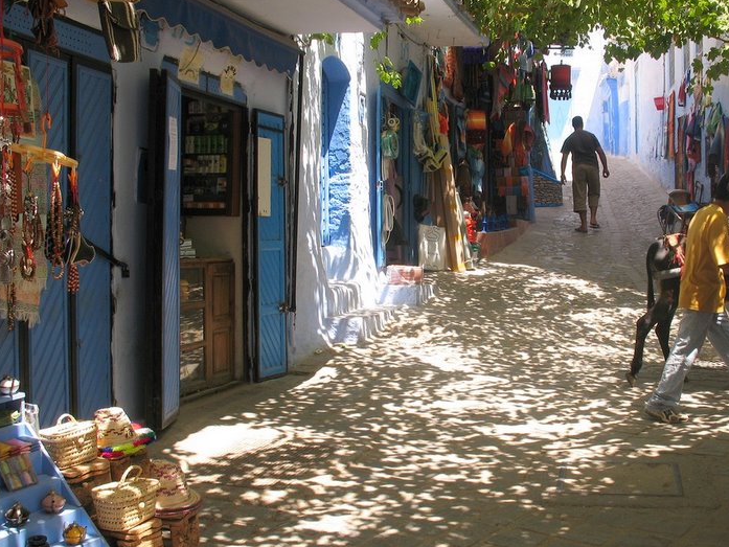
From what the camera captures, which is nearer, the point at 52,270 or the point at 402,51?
the point at 52,270

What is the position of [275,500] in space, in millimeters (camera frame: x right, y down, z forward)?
(-493, 1261, 5139)

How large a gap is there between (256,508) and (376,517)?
0.66m

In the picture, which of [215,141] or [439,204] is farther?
[439,204]

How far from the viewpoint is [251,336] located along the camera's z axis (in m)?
8.14

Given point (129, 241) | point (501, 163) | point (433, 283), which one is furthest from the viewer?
point (501, 163)

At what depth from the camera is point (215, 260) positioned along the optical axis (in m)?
7.95

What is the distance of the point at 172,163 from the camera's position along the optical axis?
6479 millimetres

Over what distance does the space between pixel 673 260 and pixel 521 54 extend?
9941mm

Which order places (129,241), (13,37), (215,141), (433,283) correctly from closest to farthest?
1. (13,37)
2. (129,241)
3. (215,141)
4. (433,283)

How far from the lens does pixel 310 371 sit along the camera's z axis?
8.68m

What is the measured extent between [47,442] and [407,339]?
19.5 feet

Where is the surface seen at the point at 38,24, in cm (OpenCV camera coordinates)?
(-158, -121, 452)

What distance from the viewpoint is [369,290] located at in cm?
1106

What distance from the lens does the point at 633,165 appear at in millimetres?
29043

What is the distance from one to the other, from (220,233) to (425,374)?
2.26 m

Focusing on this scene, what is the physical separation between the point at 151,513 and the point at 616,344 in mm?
6530

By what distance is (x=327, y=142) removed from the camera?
415 inches

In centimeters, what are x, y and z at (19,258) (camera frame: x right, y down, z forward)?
(-175, -7, 474)

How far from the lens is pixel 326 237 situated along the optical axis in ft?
34.6

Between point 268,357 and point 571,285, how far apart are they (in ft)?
18.8

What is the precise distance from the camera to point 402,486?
5359 millimetres

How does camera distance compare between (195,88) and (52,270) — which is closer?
(52,270)
